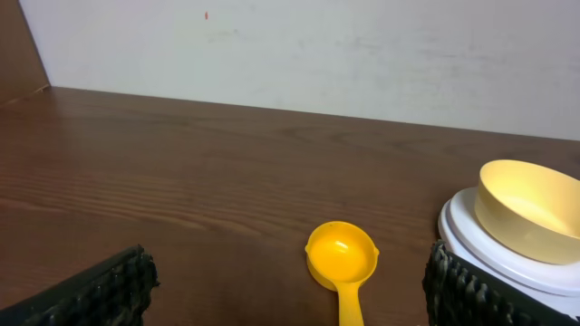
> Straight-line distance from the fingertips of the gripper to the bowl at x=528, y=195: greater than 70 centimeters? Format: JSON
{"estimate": false}
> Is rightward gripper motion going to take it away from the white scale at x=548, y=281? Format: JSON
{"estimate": false}
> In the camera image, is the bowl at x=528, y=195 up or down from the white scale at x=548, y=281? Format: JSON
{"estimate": "up"}
